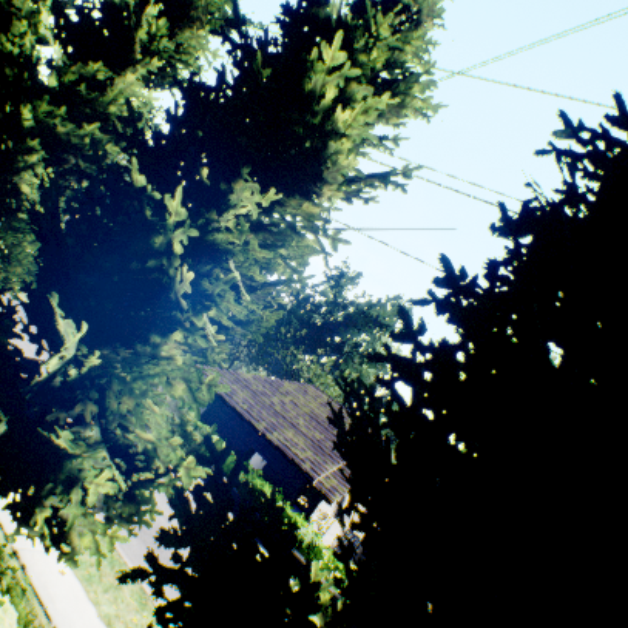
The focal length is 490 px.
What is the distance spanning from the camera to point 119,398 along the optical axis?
208 inches

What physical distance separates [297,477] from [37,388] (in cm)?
2188

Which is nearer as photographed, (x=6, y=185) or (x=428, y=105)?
(x=428, y=105)

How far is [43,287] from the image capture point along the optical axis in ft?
20.6

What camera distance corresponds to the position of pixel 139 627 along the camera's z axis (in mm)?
8530

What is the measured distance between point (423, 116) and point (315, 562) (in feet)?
23.4

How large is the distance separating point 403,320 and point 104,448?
344 cm

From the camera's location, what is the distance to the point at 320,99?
6.79m

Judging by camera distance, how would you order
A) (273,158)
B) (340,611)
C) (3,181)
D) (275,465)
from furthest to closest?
(275,465) → (3,181) → (273,158) → (340,611)

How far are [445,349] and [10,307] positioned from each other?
5.13 meters

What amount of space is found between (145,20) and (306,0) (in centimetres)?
422

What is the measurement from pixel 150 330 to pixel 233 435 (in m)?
22.3

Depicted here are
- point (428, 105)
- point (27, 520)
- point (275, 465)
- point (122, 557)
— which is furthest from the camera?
point (275, 465)

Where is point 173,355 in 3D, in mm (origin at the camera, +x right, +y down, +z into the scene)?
(-1803, 529, 6219)

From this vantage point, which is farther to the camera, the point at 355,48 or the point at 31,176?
the point at 31,176

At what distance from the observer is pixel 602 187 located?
5108 millimetres

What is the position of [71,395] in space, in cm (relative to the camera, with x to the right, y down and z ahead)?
(-297, 100, 586)

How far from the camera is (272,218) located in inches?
295

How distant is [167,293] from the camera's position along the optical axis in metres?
6.13

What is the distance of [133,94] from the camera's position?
9893mm

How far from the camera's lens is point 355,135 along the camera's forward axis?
6532 mm

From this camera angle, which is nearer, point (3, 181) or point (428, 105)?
point (428, 105)

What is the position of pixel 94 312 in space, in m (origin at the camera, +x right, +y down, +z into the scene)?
(-2.95, -0.02, 6.39)
